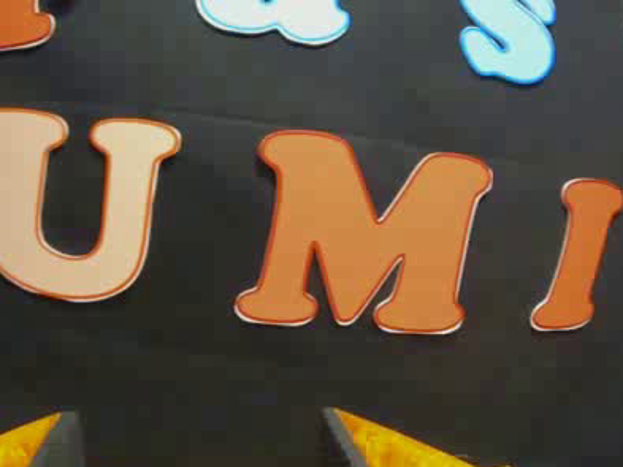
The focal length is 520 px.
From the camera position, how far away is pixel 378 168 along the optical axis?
73.0 centimetres

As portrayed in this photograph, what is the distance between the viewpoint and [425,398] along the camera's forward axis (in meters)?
0.820

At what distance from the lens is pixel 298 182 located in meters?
0.714

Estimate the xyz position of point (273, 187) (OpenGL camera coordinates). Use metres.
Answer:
(-0.054, 0.075, -0.723)

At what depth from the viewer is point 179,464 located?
0.796 meters

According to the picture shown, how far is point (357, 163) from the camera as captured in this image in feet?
2.379

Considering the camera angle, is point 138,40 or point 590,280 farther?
point 590,280

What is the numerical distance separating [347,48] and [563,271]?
1.818ft

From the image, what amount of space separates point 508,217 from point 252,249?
0.411m

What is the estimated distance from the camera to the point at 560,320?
82.8 cm

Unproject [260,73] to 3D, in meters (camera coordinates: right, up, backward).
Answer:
(-0.068, 0.266, -0.707)

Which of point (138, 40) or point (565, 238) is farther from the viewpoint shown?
point (565, 238)

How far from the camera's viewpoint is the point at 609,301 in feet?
2.804

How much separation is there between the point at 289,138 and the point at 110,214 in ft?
0.945

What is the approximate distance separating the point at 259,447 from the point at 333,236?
43.6cm

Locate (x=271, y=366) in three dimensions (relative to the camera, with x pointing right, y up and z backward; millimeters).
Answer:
(-55, -237, -769)

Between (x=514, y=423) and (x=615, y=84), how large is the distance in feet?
2.407

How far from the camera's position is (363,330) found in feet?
2.546

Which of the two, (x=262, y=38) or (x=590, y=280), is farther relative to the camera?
(x=590, y=280)

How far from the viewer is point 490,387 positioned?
837mm

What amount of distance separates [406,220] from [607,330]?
0.528 meters
